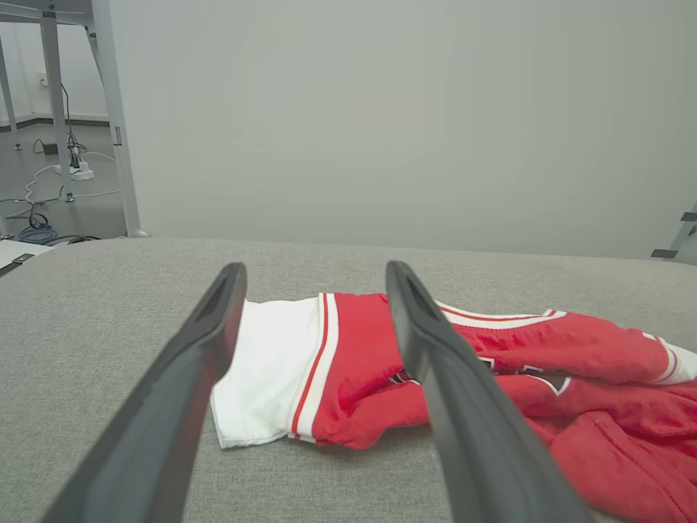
How far is point x=161, y=276 from where the picture was taken, in inches? Number only. 14.7
What distance is point x=625, y=80 from the camera at, in inches? Number only. 26.2
Estimate the camera's range to point x=342, y=135. Use inches. Number only. 25.8
Can you tell me which is farther away, point x=292, y=301 or point x=255, y=200? point x=255, y=200
Where along the depth axis is point x=572, y=264, counting from the camera, in inches? Number only. 22.1
Now find how far point x=292, y=301 is from point x=161, y=276. Use inches. Number only. 6.1
camera to point x=326, y=104 distance pls
Use inches. Number only. 24.5
Let me check the distance from point x=255, y=200 to point x=625, y=80. Use inches. Number only. 27.9
